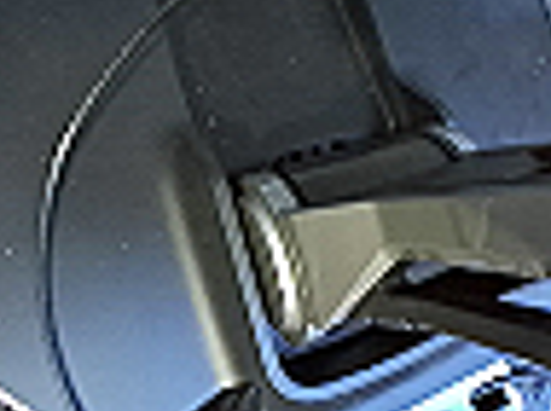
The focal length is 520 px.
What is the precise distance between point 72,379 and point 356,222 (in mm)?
234

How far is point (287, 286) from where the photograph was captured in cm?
33.3

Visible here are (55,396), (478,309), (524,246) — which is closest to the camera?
(524,246)

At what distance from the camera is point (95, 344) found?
375 mm

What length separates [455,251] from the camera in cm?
20.2

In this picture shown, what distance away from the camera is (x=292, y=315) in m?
0.342

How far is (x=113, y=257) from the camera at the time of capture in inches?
15.22

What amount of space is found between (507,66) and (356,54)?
0.164 meters

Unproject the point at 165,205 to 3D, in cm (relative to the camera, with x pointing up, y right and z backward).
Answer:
(0.0, -8.2, -40.0)

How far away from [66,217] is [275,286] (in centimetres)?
15.8

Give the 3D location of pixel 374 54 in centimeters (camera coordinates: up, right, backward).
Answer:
(14.6, 9.6, -49.2)

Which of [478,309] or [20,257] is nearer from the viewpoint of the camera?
[478,309]

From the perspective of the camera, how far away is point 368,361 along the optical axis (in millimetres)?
414

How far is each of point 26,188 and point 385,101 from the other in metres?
0.315

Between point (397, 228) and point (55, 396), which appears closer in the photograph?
point (397, 228)

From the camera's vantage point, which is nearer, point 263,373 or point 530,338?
point 530,338

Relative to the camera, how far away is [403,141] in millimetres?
388

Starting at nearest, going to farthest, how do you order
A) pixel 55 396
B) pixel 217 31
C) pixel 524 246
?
pixel 524 246 → pixel 55 396 → pixel 217 31

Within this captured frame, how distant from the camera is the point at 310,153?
1.541 feet

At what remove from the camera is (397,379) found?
41.3cm

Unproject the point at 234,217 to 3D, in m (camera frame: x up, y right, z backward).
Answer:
(-0.008, -0.028, -0.374)

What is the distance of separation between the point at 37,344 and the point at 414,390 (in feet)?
0.927

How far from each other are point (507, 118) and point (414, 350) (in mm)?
259
